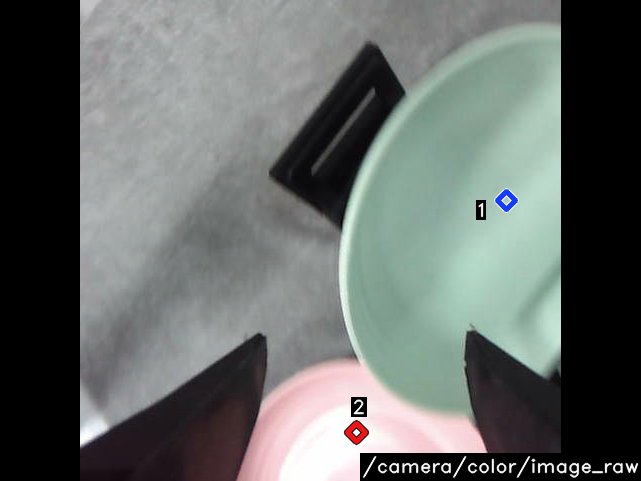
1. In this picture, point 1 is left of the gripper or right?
right
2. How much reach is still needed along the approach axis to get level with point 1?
0.134 metres
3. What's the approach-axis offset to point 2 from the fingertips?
0.151 metres
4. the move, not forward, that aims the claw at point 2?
0.006 metres to the left; 0.177 metres down
